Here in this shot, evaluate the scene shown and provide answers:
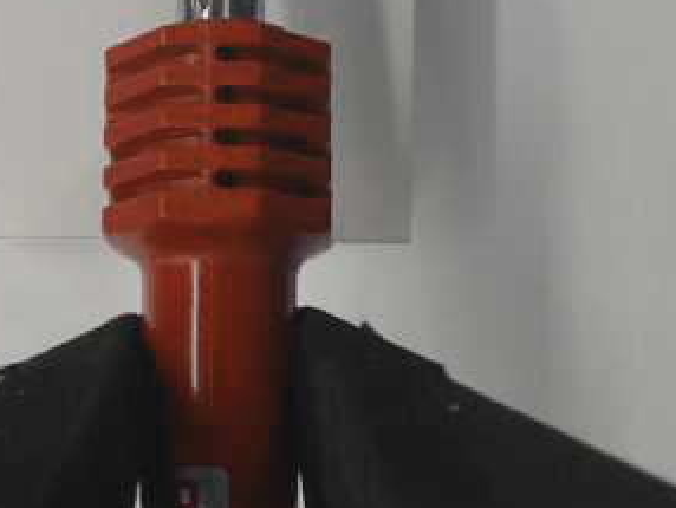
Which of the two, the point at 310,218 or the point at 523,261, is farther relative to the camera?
the point at 523,261

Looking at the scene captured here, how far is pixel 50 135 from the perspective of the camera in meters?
0.190

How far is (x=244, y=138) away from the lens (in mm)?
153

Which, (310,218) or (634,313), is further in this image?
(634,313)

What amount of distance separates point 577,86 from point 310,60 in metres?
0.071

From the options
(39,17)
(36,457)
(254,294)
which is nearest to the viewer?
(36,457)

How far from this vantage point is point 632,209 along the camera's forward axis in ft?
0.716

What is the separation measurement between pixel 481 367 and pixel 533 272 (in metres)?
0.015

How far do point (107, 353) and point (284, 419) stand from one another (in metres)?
0.024

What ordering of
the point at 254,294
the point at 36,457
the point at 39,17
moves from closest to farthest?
the point at 36,457 → the point at 254,294 → the point at 39,17

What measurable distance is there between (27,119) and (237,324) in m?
0.055

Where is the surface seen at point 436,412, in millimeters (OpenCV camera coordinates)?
(7, 11, 111)

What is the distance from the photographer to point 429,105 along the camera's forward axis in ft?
0.707

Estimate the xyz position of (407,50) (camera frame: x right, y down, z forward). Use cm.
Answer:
(0.9, -2.6, 19.6)

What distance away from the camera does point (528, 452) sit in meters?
0.101

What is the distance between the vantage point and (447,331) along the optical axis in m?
0.216

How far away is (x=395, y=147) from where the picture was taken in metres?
0.194

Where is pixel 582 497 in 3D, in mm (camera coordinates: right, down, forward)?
(14, 14, 91)

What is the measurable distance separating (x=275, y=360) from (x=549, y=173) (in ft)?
0.255

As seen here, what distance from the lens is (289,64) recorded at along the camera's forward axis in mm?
156

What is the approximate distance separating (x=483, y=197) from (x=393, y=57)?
0.030 meters

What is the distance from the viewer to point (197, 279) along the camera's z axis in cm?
15.0
